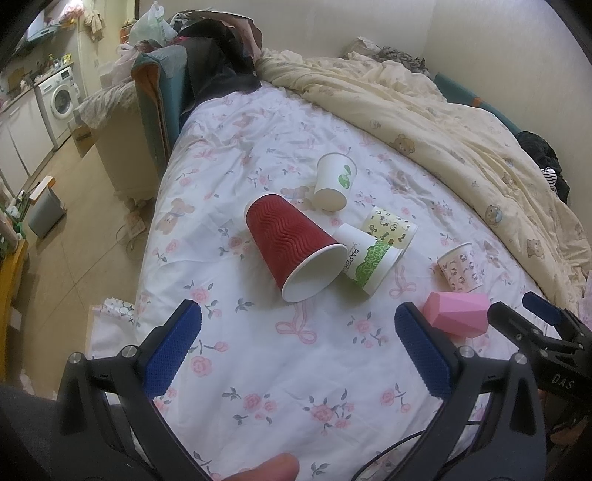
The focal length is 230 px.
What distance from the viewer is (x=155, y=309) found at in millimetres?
203

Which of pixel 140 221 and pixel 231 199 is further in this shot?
pixel 140 221

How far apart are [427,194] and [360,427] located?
0.45 metres

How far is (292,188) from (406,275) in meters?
0.23

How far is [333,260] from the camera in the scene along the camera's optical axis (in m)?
0.26

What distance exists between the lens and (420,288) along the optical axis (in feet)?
0.97

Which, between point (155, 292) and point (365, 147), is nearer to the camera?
point (155, 292)

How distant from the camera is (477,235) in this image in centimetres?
37.4

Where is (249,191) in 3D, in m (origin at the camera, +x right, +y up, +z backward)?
(-0.075, 0.072, -0.345)

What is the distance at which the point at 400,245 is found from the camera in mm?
275

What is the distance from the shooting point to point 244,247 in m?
0.29

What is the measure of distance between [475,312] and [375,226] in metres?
0.19

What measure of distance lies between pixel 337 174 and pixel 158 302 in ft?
0.98

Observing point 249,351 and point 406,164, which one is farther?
point 406,164

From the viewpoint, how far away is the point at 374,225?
297 millimetres

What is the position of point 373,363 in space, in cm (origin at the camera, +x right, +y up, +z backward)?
(8.8, -14.6, -22.5)

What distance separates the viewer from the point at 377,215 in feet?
0.98

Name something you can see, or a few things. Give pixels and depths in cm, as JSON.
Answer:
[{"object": "red ribbed cup", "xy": [292, 244], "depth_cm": 22.2}]
